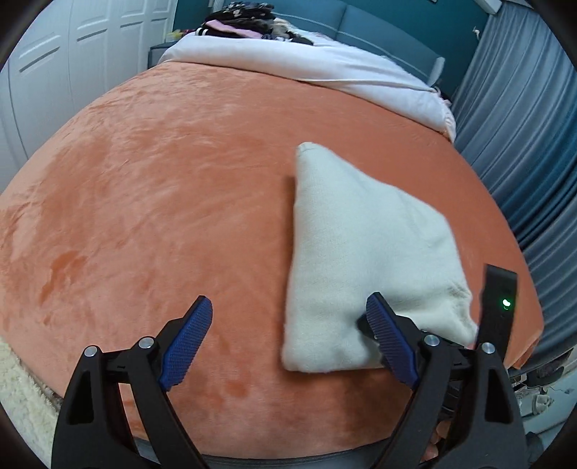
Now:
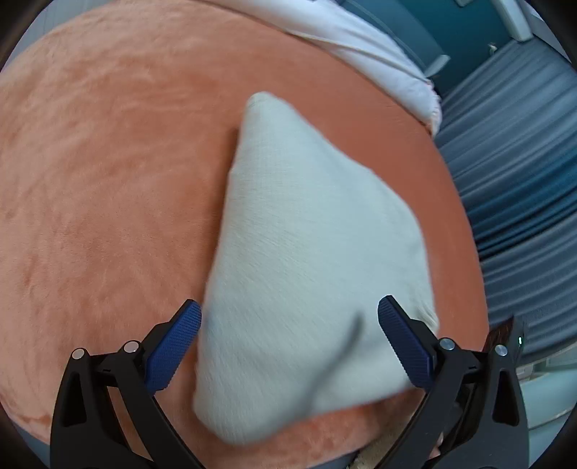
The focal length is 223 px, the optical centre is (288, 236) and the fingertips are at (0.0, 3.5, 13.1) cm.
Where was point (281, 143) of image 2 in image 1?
[328, 181]
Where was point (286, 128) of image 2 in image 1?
[329, 171]
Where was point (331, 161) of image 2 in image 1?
[364, 187]
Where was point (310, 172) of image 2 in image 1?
[351, 197]
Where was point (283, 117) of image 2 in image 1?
[323, 159]
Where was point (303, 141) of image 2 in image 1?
[342, 177]
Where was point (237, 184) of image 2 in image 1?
[300, 212]
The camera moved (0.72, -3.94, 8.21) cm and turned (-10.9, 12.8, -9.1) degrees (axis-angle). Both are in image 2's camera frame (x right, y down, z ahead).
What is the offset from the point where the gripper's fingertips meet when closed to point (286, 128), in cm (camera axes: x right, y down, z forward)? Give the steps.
Match in image 1: (329, 171)
Lens distortion: small
Without the rotation = (329, 171) rotated by (10.9, -12.8, 9.1) degrees = (294, 128)
Parallax in x = 294 - 286 = 8 px, too small to triangulate
Depth by eye ≈ 18.7 cm
Right of the camera ≈ -0.1 cm
Down from the camera ≈ -9.8 cm
From the fingertips = (right, down, depth) - fingertips = (-0.1, -9.8, 18.7) - (0.0, 3.5, 13.1) = (-0.1, -13.3, 5.6) cm
Would closing now pinch that exact spot? no
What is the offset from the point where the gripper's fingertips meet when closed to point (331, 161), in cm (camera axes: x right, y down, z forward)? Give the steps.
Match in image 1: (364, 187)
Lens distortion: too large to triangulate
Depth by eye ≈ 20.1 cm
Right of the camera ≈ 4.1 cm
Down from the camera ≈ -7.1 cm
From the fingertips = (right, down, depth) - fingertips = (4.1, -7.1, 20.1) - (0.0, 3.5, 13.1) = (4.1, -10.6, 7.0) cm
Would closing now pinch that exact spot? no
